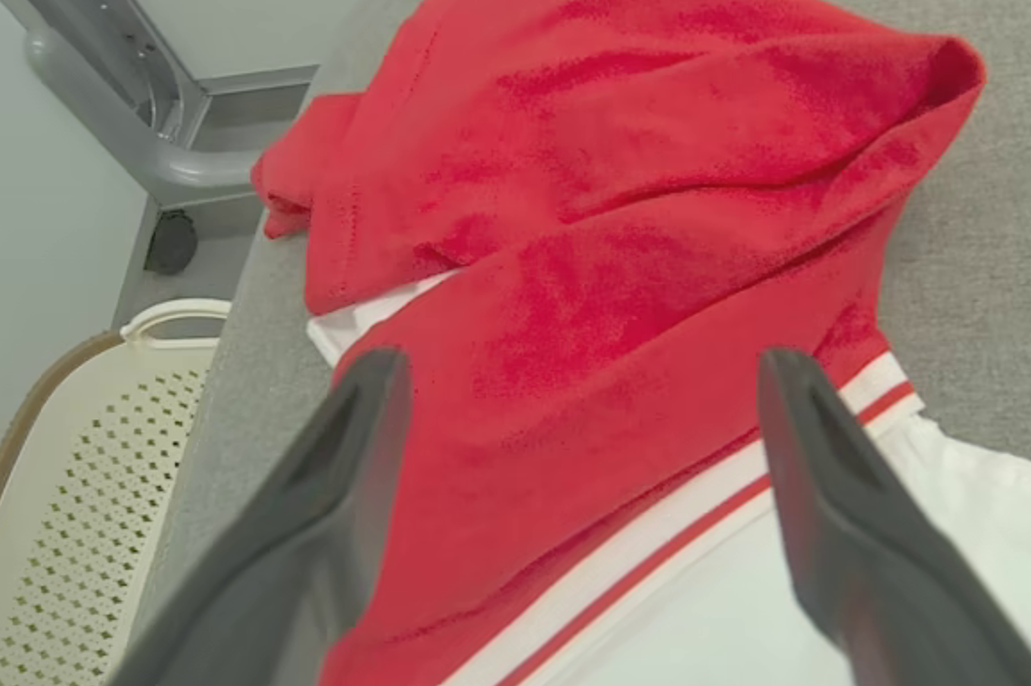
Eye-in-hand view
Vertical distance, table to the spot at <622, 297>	3.3 cm
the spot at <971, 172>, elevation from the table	0.0 cm
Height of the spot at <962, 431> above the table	0.0 cm
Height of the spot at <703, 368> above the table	3.1 cm
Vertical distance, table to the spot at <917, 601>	15.1 cm
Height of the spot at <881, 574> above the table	15.0 cm
